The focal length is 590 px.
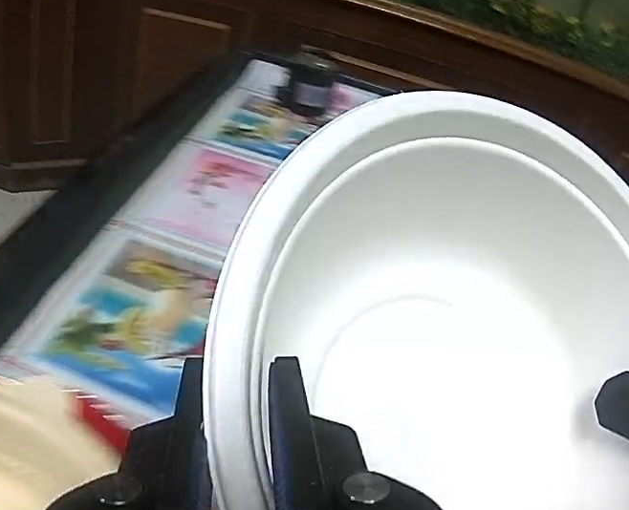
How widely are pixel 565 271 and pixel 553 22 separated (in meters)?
1.299

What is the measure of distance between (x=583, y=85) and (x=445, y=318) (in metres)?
1.306

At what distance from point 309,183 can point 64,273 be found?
27.8cm

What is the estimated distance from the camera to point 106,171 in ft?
1.469

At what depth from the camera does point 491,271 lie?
16.6 centimetres

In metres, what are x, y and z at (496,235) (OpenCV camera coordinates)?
(0.052, -0.005, 0.163)

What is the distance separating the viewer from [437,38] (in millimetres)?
1249

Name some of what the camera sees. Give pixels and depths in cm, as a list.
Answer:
- small dark jar [310,82]: 59.7 cm
- white bowl [467,330]: 16.3 cm
- wooden cabinet [56,44]: 132.1 cm

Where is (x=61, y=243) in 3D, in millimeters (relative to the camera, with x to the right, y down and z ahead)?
(-169, -7, 371)

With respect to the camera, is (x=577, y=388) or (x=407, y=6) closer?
(x=577, y=388)

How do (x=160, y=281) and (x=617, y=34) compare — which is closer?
(x=160, y=281)

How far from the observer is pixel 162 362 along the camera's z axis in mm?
319

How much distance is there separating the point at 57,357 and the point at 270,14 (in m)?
1.154

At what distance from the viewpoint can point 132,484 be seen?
0.248ft

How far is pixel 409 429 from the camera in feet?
0.497

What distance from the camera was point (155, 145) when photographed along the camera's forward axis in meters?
0.498

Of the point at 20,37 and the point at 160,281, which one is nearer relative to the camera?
the point at 160,281

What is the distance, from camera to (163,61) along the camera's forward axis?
4.520ft
